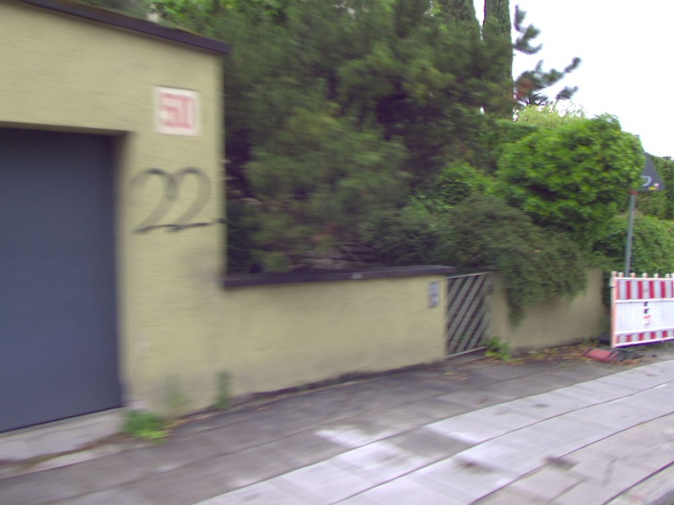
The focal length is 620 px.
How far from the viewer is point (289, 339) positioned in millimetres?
5655

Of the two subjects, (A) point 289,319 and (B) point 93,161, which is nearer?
(B) point 93,161

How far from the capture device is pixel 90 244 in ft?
15.4

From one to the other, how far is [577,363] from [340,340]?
330 centimetres

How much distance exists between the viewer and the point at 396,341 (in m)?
6.67

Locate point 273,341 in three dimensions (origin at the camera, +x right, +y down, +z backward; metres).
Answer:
(-0.57, 0.76, -5.54)

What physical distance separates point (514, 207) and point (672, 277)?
319 centimetres

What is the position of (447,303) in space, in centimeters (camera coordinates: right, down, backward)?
(128, 58, -744)

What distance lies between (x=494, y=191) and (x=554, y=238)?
4.62 ft

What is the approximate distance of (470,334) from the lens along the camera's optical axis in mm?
8649

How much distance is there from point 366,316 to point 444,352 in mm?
1364

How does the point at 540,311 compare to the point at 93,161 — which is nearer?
the point at 93,161

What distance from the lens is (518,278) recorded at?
776 centimetres

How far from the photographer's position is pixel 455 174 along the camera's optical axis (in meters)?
10.5

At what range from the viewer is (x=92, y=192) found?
4672 millimetres

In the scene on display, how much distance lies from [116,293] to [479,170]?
7.49 meters

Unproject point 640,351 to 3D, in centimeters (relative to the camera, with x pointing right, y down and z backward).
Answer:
(396, 125, -848)

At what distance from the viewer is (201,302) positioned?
5014 mm

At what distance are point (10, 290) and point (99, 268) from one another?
0.66m

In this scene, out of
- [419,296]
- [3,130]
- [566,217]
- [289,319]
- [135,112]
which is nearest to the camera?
[3,130]

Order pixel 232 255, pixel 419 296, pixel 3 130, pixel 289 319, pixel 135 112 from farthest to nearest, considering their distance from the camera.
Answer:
pixel 232 255, pixel 419 296, pixel 289 319, pixel 135 112, pixel 3 130

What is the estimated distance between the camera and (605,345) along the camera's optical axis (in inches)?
339

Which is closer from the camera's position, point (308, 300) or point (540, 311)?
point (308, 300)
